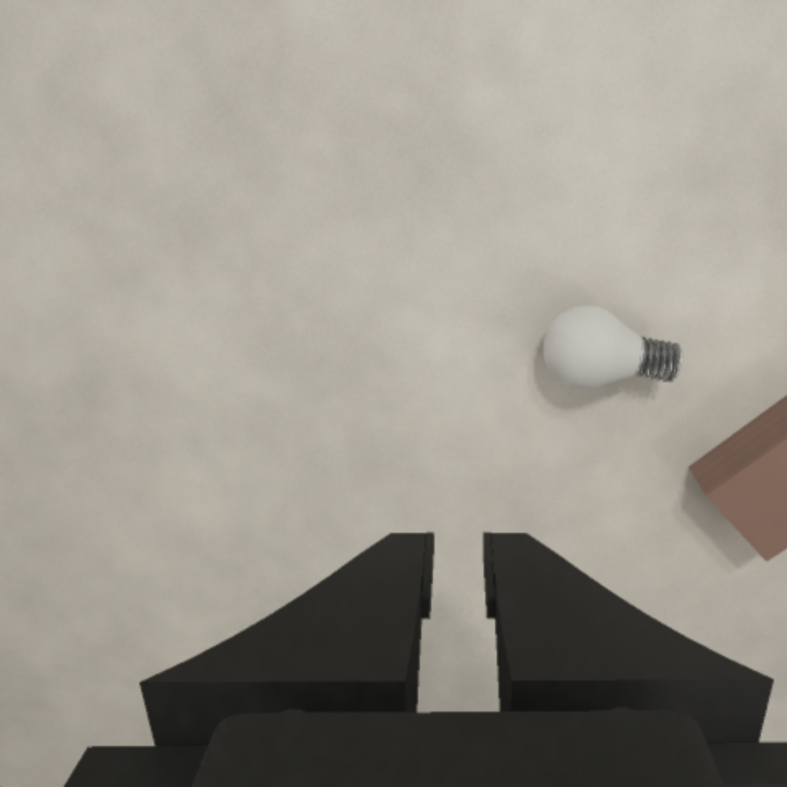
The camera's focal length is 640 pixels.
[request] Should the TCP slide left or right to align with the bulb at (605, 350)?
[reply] right
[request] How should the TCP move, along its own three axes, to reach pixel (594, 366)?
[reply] right by 1.7 inches, then up by 0.1 inches, then forward by 3.6 inches
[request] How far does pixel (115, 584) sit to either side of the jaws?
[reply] left by 5.7 inches
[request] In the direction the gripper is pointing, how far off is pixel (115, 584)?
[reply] about 4.9 inches
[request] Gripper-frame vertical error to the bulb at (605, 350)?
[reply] up by 0.3 inches
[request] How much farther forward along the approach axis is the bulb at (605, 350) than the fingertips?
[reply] about 3.6 inches
